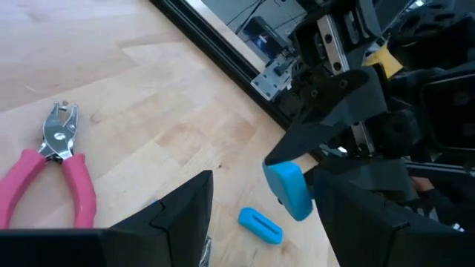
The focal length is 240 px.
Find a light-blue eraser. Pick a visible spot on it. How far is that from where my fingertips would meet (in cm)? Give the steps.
Where the fingertips would meet: pixel (261, 178), depth ≈ 11.0 cm
Light-blue eraser: pixel (253, 219), depth ≈ 27.9 cm
Forward = object depth − fingertip depth = 27.9 − 11.0 = 16.9 cm
Right of the fingertips ≈ 0.6 cm
Down from the fingertips ≈ 7.9 cm
Total distance = √(forward² + right² + down²) = √(16.9² + 0.6² + 7.9²) = 18.7 cm
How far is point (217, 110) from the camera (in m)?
0.377
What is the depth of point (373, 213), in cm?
6.6
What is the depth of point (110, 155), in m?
0.236
